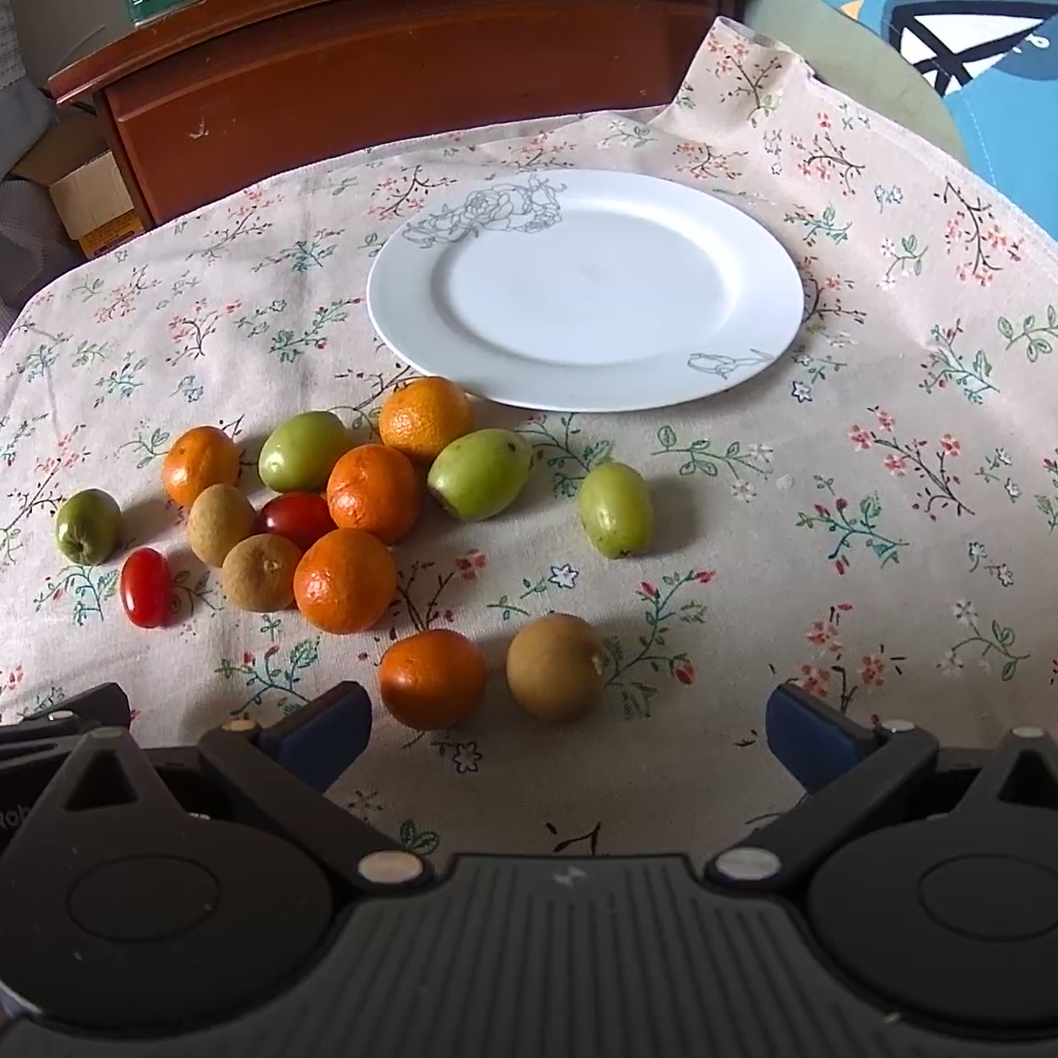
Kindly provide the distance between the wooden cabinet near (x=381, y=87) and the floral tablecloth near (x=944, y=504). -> 411 mm
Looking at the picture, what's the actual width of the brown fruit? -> 25 mm
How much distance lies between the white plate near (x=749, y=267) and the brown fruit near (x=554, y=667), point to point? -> 222 mm
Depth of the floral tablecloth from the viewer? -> 206 mm
